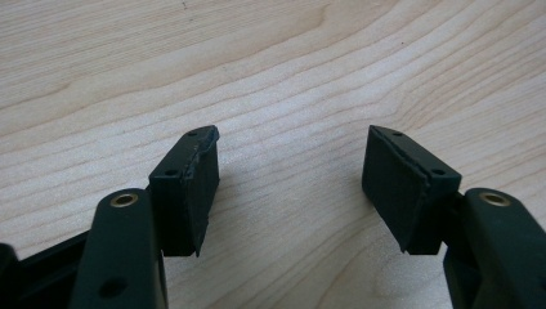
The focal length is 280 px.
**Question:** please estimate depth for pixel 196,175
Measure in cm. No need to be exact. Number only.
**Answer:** 7

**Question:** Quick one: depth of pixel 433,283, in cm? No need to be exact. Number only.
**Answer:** 9

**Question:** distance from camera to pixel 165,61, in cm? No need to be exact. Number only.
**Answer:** 13

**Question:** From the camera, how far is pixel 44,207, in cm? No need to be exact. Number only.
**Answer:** 10

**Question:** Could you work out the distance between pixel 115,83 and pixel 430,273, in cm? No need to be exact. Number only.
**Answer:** 15

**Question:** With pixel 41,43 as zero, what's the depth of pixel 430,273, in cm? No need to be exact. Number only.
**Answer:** -4

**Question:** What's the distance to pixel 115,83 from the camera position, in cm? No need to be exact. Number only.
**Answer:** 13

